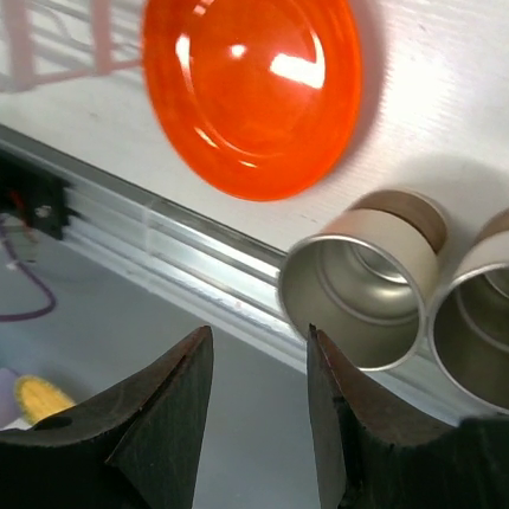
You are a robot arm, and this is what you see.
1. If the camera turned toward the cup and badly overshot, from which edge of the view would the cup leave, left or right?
Left
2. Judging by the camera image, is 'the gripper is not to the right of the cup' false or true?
True
